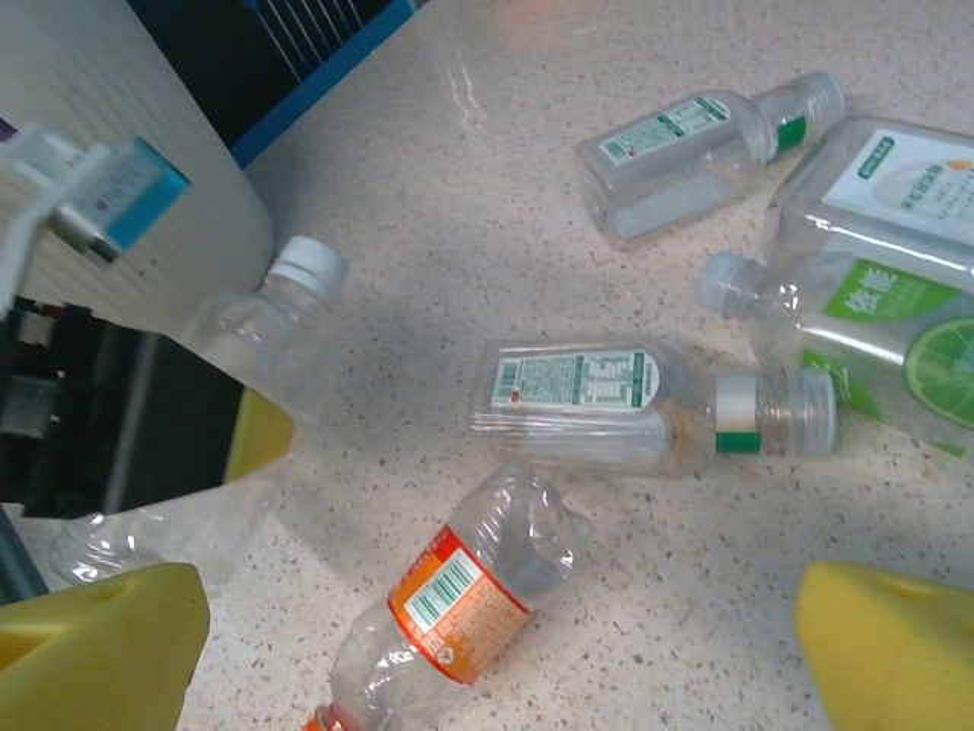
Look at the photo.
The along-axis distance from the fingertips to the white label located at (702, 113) works out to 0.314 m.
The left-right offset of the white label located at (702, 113) with respect to the end effector is 0.123 m to the right.
From the wrist cam's viewpoint, getting the tool on the white label located at (702, 113) means going up.
